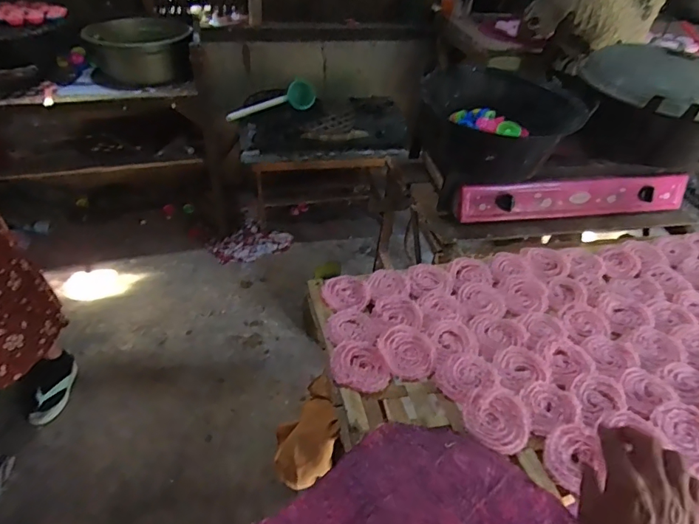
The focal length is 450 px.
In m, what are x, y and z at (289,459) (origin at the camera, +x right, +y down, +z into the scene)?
(-0.111, 0.365, 0.838)

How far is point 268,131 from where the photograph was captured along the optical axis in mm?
1866

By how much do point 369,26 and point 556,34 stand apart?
82.4 cm

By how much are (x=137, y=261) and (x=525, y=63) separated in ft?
5.661

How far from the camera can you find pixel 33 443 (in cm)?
135.4

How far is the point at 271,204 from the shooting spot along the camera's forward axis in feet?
7.292

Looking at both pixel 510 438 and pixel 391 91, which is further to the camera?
pixel 391 91

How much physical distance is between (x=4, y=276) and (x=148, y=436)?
618 mm

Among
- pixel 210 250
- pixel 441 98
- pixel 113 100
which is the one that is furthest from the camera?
pixel 210 250

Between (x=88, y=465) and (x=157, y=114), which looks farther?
(x=157, y=114)

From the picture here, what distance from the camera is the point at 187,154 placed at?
5.714ft

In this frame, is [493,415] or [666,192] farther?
[666,192]

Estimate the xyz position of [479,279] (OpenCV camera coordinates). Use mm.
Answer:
(203, 27, 711)

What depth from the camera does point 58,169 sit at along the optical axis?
176.1cm

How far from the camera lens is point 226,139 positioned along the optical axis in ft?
6.680

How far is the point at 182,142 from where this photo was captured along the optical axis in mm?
1693

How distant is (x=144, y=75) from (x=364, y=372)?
1.429 metres

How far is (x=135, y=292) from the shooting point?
1.857m

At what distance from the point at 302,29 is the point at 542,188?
1.319 metres

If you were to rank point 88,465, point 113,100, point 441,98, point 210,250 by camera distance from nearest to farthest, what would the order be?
point 441,98
point 88,465
point 113,100
point 210,250

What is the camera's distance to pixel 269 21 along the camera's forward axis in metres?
1.895

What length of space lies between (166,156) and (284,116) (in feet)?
1.600

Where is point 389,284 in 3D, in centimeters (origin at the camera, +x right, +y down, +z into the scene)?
(6.2, 3.5, 69.6)
